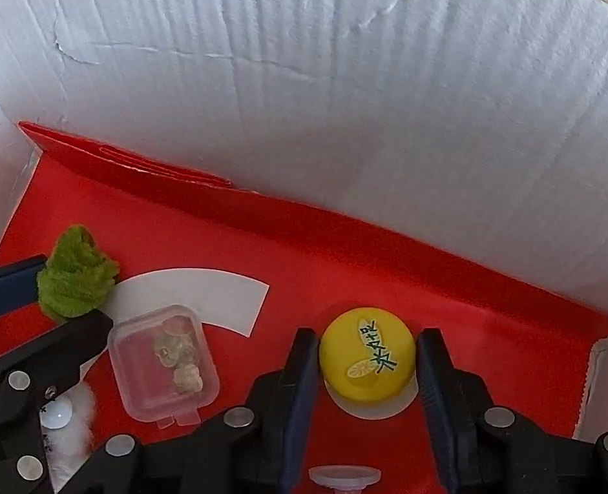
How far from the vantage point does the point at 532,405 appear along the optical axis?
0.361ft

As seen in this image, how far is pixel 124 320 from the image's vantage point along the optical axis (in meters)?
0.14

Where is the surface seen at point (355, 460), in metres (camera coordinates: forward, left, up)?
(0.113, -0.014, -0.068)

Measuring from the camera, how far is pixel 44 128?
139 millimetres

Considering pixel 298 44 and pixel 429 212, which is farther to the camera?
pixel 429 212

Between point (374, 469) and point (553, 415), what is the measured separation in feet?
0.21

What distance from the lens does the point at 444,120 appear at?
2.73 inches

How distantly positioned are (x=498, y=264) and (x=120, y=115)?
4.86 inches

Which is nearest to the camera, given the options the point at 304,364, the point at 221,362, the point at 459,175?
the point at 459,175

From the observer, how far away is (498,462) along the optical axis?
0.210 feet

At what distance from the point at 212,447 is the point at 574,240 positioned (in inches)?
3.62

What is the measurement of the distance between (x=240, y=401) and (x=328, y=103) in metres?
0.10

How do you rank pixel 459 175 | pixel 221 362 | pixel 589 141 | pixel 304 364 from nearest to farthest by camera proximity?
pixel 589 141, pixel 459 175, pixel 304 364, pixel 221 362

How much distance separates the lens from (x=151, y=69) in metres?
0.09

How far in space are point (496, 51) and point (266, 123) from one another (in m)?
0.06

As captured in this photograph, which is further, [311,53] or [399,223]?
[399,223]

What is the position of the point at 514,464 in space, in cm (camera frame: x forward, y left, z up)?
(5.8, -3.7, -4.1)

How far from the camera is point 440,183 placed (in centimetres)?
8.5

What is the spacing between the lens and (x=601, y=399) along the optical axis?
3.97 inches

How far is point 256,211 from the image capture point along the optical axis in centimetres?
12.7

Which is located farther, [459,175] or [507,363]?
[507,363]

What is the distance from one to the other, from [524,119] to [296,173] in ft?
0.20

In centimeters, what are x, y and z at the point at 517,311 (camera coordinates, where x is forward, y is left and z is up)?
(11.6, -6.9, -2.2)
